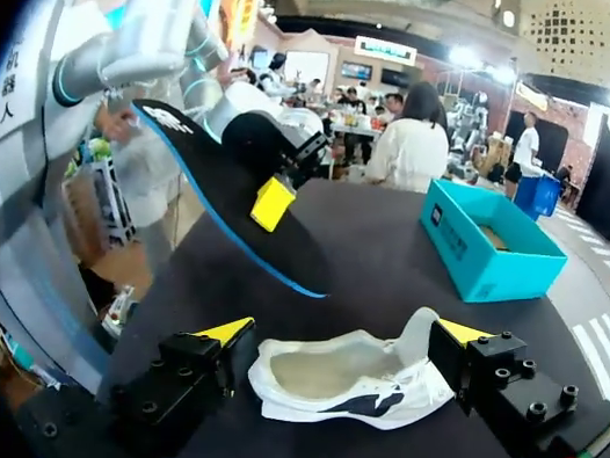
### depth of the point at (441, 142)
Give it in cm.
Approximately 106.0 centimetres.

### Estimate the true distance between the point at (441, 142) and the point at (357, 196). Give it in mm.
Approximately 663 millimetres.

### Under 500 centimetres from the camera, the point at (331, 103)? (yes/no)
Yes.

